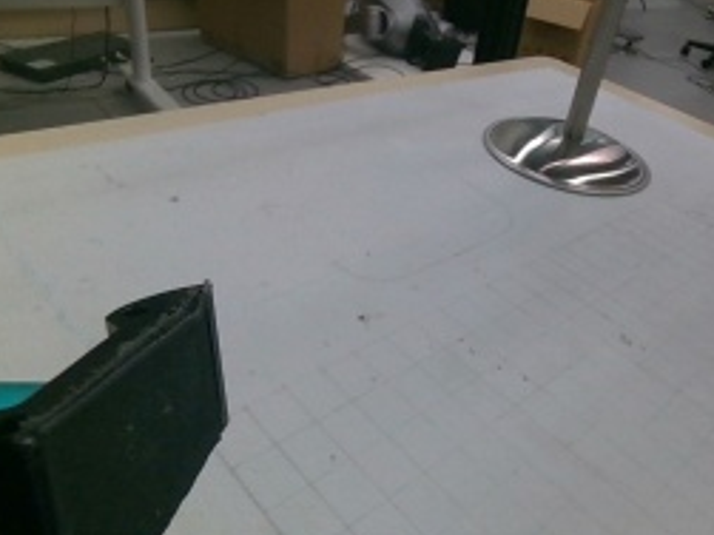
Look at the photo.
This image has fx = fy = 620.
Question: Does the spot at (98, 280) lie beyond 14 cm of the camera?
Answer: Yes

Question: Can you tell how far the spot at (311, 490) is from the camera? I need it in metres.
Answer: Roughly 0.241 m

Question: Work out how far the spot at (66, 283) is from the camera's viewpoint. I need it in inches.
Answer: Roughly 13.1 in

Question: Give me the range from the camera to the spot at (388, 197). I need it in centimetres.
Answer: Roughly 43.3 cm

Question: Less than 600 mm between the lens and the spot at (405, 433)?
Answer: Yes

